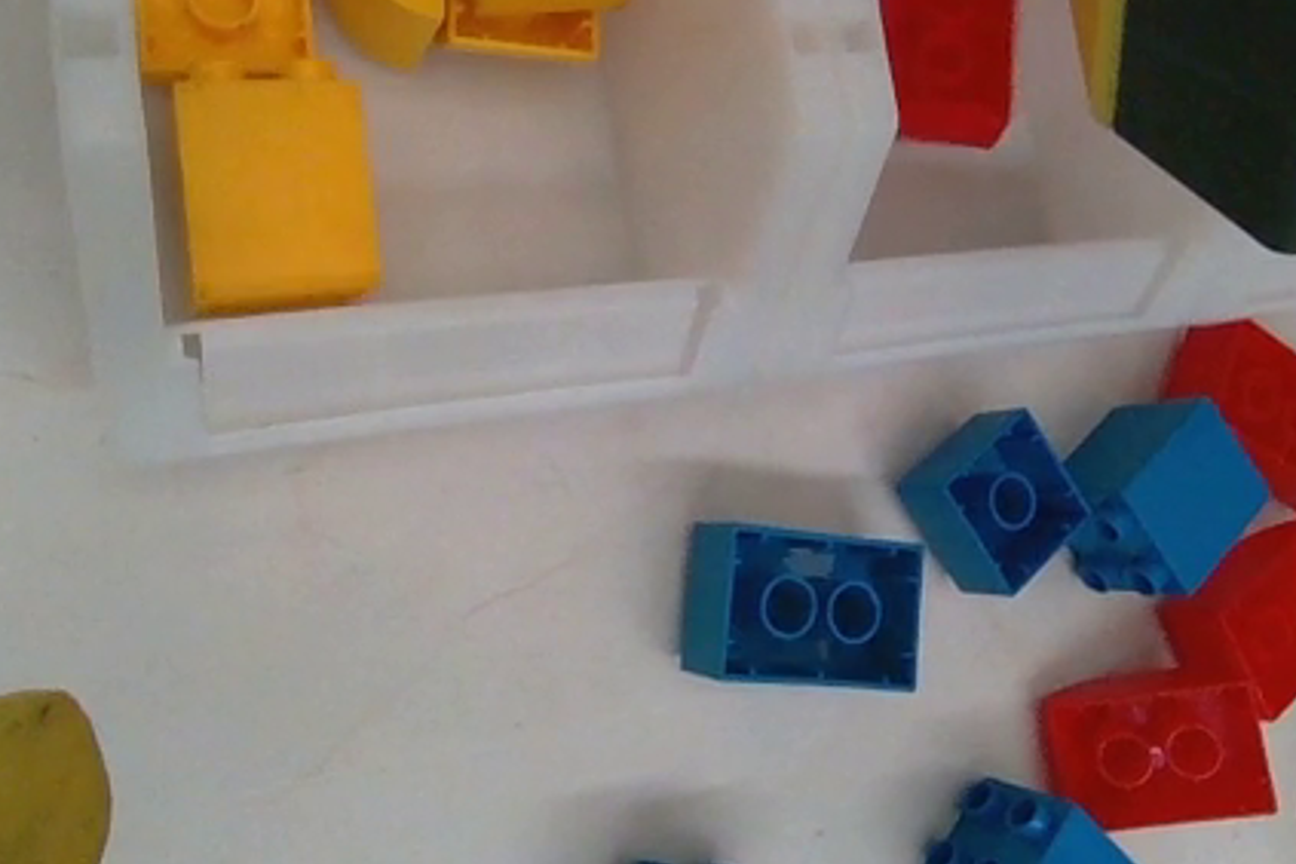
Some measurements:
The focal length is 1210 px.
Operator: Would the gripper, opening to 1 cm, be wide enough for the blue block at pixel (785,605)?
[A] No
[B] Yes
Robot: [A] No
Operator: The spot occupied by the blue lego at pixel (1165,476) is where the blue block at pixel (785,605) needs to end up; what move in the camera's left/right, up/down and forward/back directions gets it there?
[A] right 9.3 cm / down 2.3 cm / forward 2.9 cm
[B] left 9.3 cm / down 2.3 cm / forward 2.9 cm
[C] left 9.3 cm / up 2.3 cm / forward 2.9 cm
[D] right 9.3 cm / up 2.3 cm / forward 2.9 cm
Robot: [D] right 9.3 cm / up 2.3 cm / forward 2.9 cm
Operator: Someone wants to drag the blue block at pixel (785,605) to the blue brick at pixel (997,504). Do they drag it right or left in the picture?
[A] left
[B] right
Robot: [B] right
